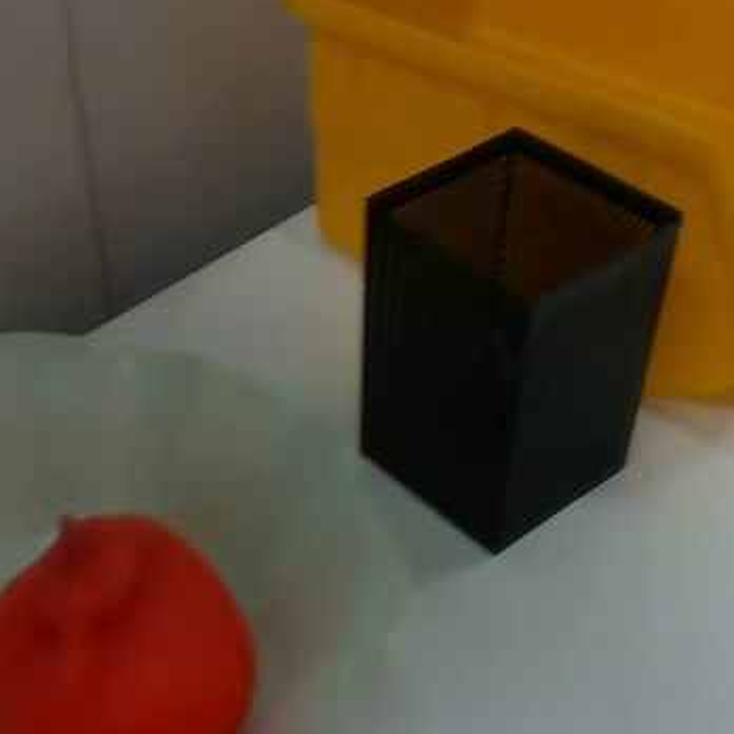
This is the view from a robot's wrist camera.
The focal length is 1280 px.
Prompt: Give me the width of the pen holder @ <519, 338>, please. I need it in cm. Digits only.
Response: 9.7

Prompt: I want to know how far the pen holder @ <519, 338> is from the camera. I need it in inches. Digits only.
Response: 14.7

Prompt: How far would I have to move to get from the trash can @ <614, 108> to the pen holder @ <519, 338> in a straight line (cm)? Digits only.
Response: 9.9

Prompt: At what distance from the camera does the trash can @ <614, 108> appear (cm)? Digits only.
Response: 42.0

